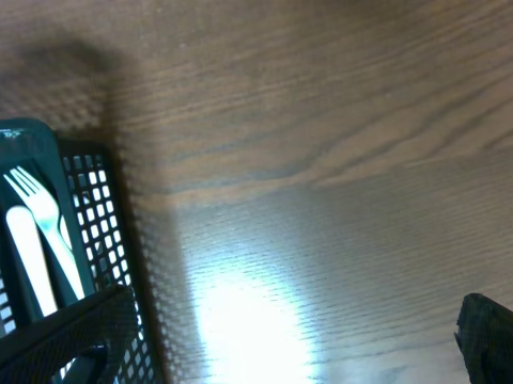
Q1. How far sideways must you move the gripper to be aligned with the fork at pixel column 36, row 197? Report lengths in m.
A1. left by 0.21 metres

Q2. Suppose you drive the end effector forward by 0.3 metres. Would you still come up short of the fork at pixel column 36, row 197?
A2. no

